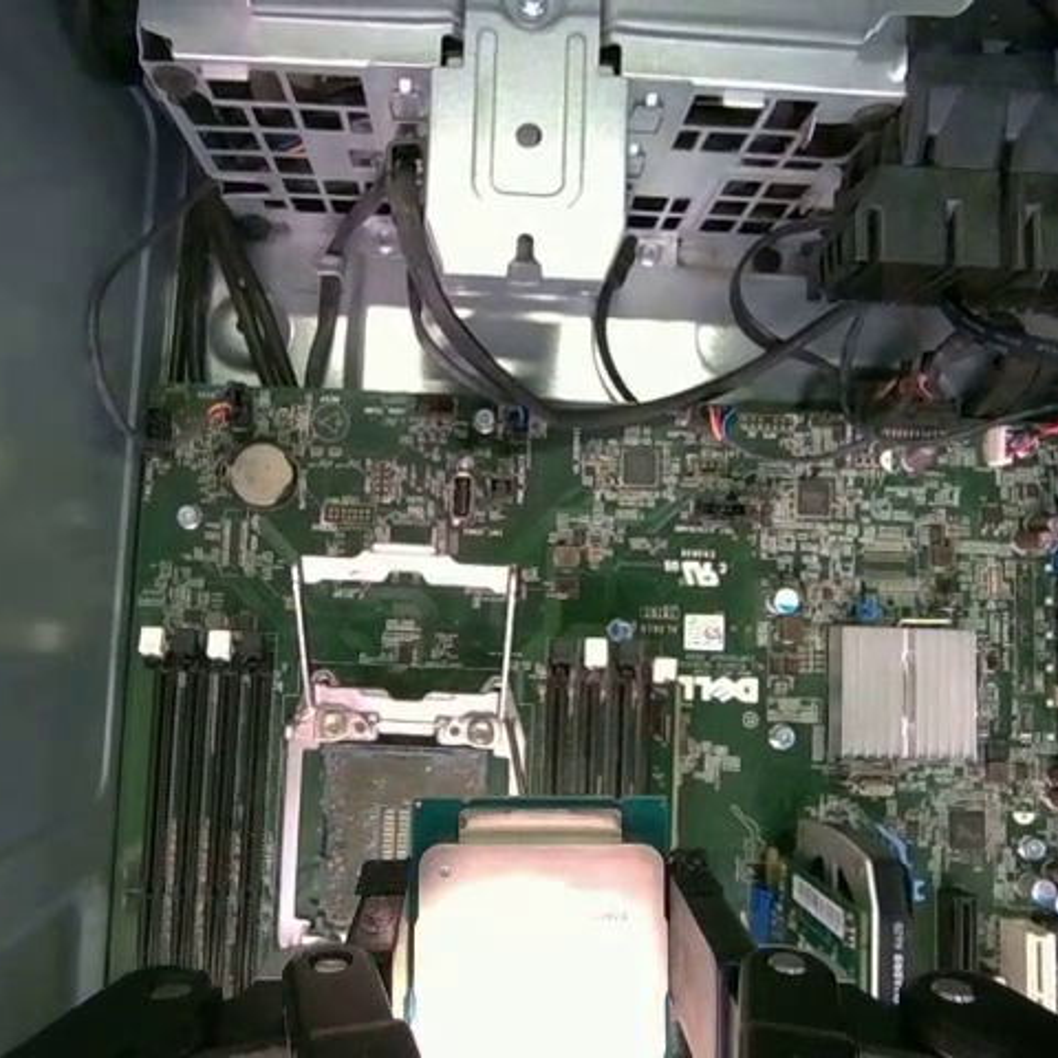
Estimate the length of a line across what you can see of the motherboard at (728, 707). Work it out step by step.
True span ≈ 29.9 cm
Edge pixels: (129, 685), (1052, 720)
Apparent span = √((1052 − 129)² + (720 − 685)²) = 924 px
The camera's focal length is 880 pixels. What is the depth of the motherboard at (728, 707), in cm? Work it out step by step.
Distance from the camera = focal length × true span / apparent span = 880 × 29.9 / 924 = 28.5 cm
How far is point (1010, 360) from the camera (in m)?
0.28
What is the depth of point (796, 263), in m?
0.31
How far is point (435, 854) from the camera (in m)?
0.15
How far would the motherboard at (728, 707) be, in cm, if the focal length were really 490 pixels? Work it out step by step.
Distance from the camera = focal length × true span / apparent span = 490 × 29.9 / 924 = 15.9 cm
